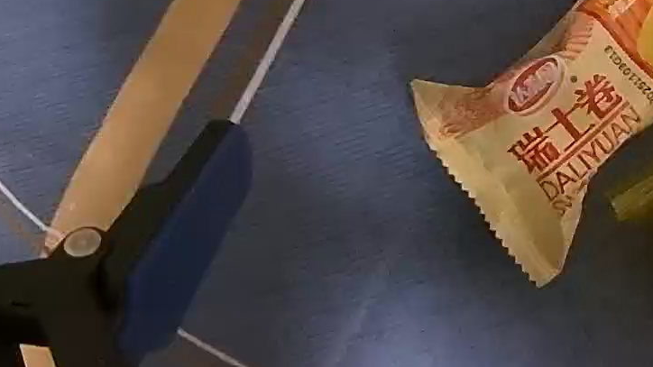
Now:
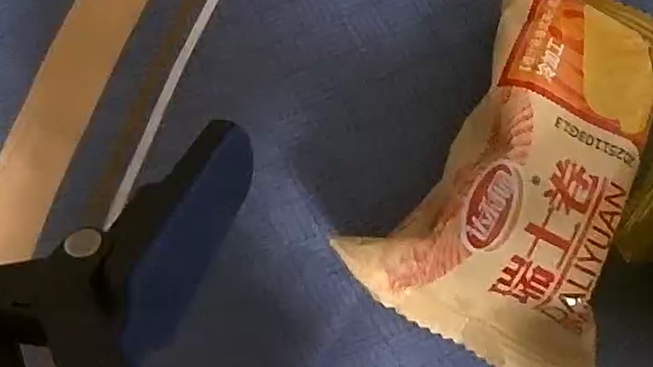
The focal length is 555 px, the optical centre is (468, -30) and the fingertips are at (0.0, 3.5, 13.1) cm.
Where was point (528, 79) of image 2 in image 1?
[597, 12]
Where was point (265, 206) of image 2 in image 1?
[359, 121]
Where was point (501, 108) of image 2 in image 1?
[569, 27]
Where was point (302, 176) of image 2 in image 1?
[395, 96]
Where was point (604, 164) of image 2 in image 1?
[632, 93]
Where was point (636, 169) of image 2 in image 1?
out of view
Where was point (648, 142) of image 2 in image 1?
out of view
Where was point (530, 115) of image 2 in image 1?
[589, 35]
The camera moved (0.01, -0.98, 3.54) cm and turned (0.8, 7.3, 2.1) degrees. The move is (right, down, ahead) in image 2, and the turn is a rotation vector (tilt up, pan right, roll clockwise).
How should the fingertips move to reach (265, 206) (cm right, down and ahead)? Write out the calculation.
Match in image 1: (359, 121)
Lens distortion: too large to triangulate
Depth by eye ≈ 12.8 cm
Right of the camera ≈ -5.3 cm
Down from the camera ≈ 6.1 cm
From the fingertips = (right, down, depth) - fingertips = (-5.3, 6.1, 12.8) - (0.0, 3.5, 13.1) = (-5.3, 2.6, -0.3) cm
Between the fingers? no
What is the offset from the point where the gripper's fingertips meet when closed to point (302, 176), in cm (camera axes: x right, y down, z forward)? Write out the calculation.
Match in image 1: (395, 96)
Lens distortion: too large to triangulate
Depth by eye ≈ 13.4 cm
Right of the camera ≈ -4.3 cm
Down from the camera ≈ 5.4 cm
From the fingertips = (right, down, depth) - fingertips = (-4.3, 5.4, 13.4) - (0.0, 3.5, 13.1) = (-4.3, 1.9, 0.3) cm
Between the fingers? no
